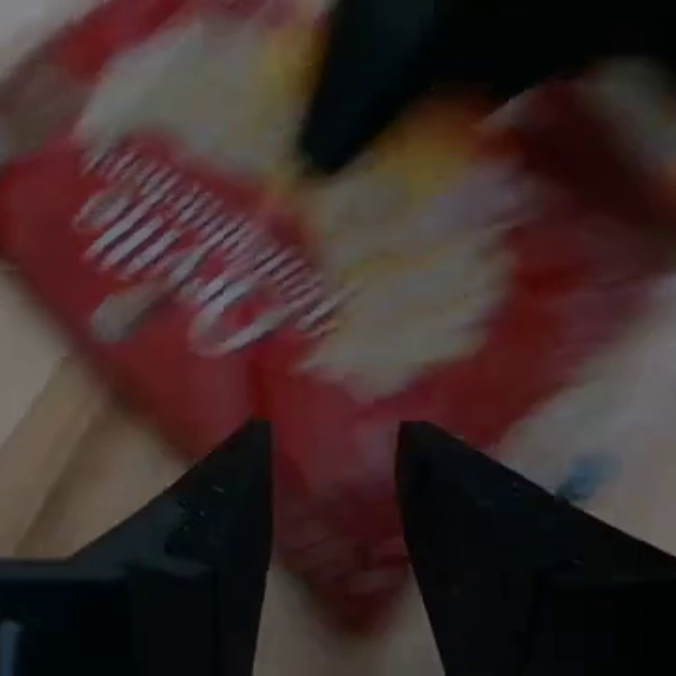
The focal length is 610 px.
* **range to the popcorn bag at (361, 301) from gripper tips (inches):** 1.4
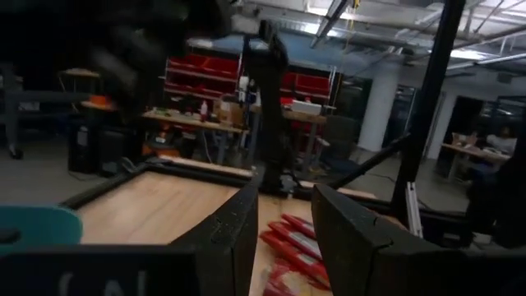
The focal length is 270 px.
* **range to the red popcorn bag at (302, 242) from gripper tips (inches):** 14.4
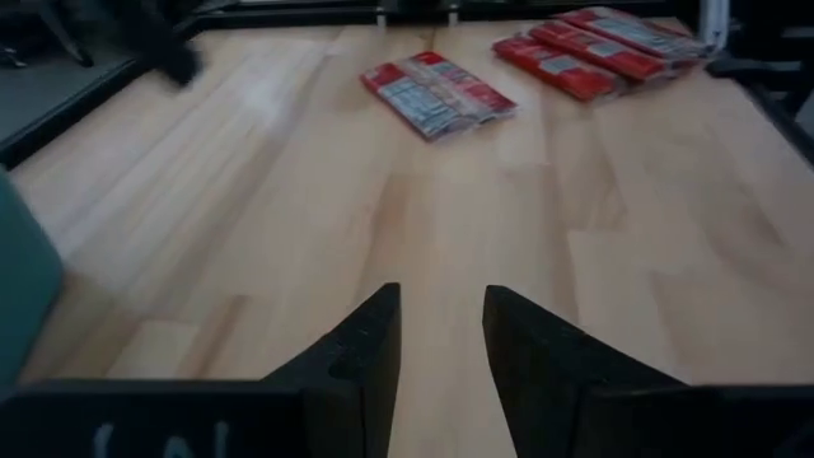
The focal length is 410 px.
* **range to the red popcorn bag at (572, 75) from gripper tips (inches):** 15.2
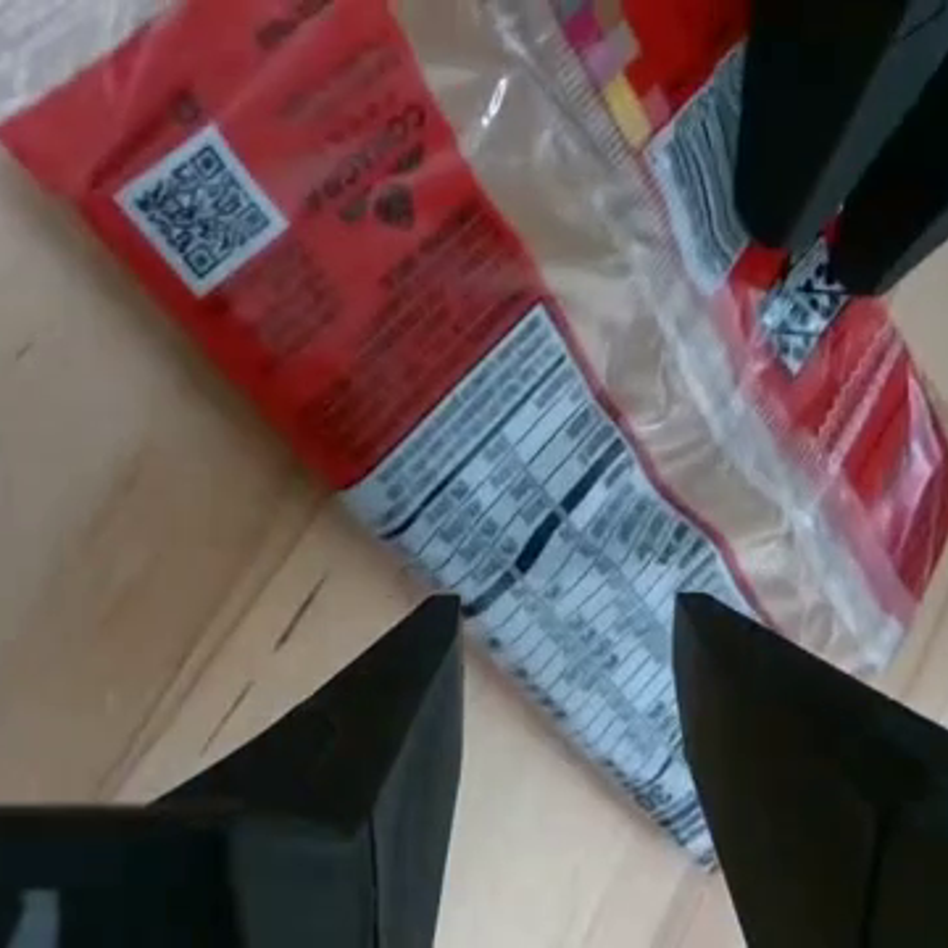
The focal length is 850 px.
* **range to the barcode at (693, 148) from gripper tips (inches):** 3.1
